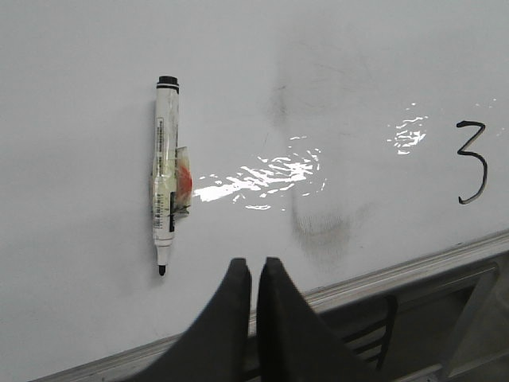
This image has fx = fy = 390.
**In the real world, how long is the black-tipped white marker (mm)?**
136 mm

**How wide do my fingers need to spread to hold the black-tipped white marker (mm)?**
16 mm

